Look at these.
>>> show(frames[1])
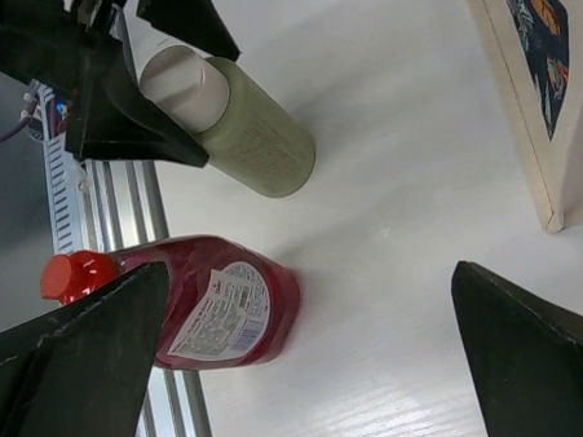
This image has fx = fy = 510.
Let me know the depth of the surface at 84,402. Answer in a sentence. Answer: The surface at 84,402 sits about 10.0 cm away.
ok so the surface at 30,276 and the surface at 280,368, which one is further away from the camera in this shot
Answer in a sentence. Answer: The surface at 30,276 is further away.
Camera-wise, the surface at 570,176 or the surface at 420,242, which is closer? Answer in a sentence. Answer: The surface at 570,176 is nearer.
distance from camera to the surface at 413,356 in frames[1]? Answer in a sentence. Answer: I'd estimate 36.2 cm.
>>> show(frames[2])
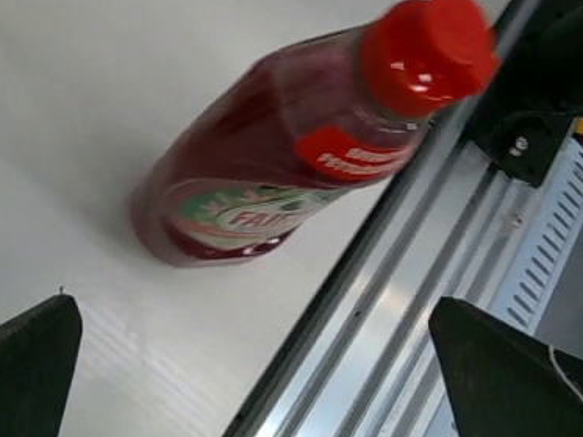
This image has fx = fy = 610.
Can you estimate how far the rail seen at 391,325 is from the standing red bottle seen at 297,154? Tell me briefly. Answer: Roughly 20.2 cm in a straight line.
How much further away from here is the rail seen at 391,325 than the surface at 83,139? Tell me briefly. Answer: Roughly 5.1 cm.
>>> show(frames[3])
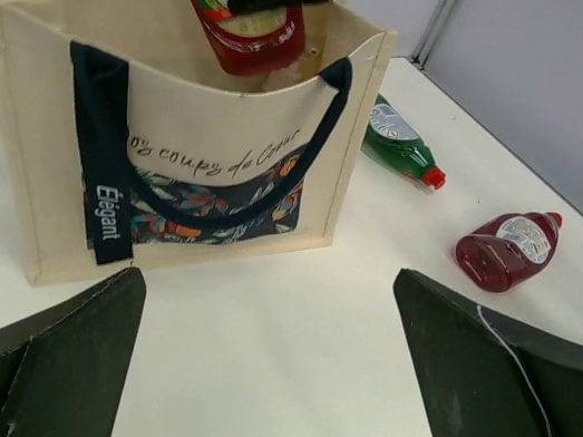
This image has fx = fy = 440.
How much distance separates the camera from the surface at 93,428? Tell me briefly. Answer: 10.6 cm from the camera.
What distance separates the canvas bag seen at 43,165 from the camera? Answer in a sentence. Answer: That's 34.7 cm.
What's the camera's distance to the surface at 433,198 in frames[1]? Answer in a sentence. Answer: The depth is 38.3 cm.
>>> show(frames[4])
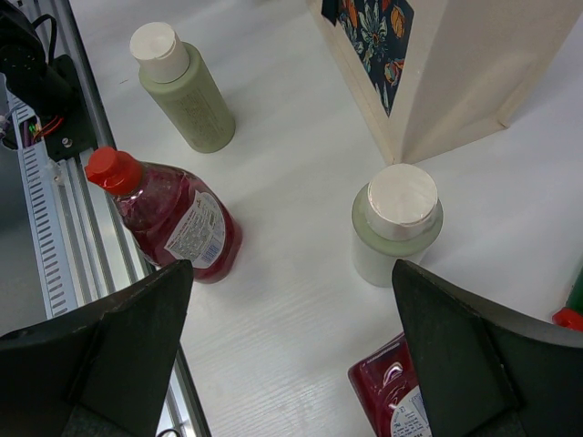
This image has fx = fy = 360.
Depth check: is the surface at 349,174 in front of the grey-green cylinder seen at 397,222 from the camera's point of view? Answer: No
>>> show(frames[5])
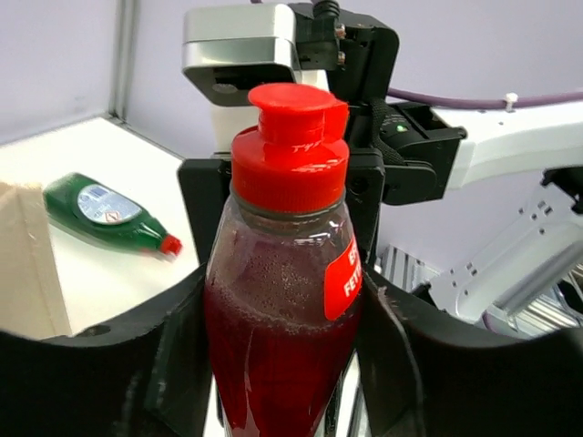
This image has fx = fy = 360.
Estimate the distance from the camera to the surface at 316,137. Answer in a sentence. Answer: The camera is 9.1 cm from the surface at 316,137.
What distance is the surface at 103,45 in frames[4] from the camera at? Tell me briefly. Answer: About 58.3 cm.
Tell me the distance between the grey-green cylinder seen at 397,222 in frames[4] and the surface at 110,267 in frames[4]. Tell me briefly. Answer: Just about 35.9 cm.
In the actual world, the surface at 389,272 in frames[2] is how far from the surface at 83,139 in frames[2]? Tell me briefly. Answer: roughly 19.3 cm
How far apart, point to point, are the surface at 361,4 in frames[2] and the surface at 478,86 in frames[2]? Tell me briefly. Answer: Around 28.4 cm, point to point.
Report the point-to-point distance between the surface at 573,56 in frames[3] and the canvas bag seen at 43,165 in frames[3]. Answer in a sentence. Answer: I'd say 85.6 cm.
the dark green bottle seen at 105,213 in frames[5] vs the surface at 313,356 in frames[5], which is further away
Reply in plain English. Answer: Looks like the dark green bottle seen at 105,213 in frames[5].
